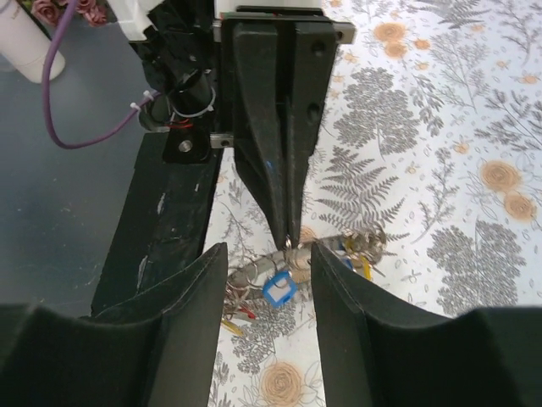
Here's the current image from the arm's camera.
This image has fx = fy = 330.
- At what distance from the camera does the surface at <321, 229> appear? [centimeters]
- It's about 38.2 cm away.
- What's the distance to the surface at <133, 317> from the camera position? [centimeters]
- Maybe 6.8 cm.
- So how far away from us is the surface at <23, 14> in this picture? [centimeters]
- 54.2 cm from the camera.
